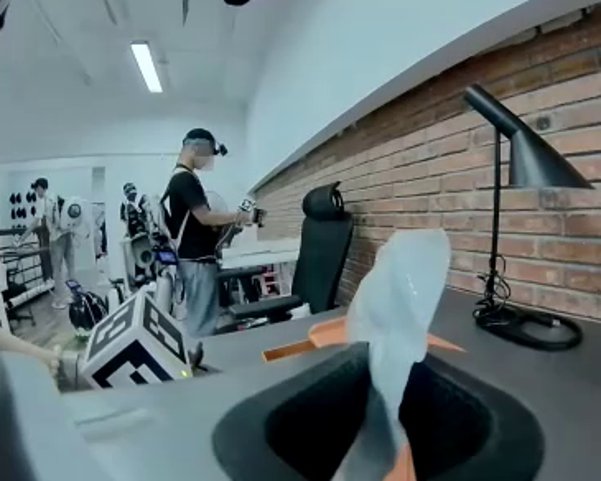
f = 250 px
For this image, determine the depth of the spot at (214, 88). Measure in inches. 151.9 in
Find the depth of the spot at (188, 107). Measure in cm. 408.0 cm
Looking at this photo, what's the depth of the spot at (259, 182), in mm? 3186 mm
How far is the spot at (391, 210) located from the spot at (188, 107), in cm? 445.8 cm
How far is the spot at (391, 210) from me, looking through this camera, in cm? 95.1 cm
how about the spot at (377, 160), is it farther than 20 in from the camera yes
